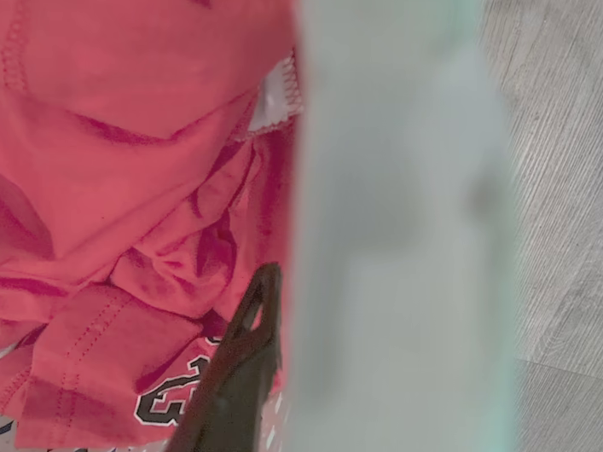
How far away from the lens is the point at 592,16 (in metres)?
0.267

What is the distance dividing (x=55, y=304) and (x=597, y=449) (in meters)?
0.519

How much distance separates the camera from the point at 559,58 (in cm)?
27.7

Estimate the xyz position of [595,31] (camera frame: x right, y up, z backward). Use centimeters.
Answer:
(19.6, 12.9, -27.2)

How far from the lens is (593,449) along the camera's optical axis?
436mm

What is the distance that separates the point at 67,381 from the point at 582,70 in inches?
14.38

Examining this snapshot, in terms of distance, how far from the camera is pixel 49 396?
0.203m

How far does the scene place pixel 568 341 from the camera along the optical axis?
0.385 metres

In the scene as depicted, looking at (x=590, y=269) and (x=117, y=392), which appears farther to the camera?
(x=590, y=269)

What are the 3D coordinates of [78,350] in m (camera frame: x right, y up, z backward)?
(-0.107, -0.059, -0.201)

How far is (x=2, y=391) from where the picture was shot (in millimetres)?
221

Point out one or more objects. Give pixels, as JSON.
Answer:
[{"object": "blurred handle", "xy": [397, 199]}]

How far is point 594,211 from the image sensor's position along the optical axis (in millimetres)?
336

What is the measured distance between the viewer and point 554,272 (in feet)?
1.178

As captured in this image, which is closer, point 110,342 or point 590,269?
point 110,342

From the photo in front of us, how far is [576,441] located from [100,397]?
461 mm

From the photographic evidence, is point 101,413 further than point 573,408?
No

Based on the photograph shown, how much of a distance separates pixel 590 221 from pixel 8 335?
414mm
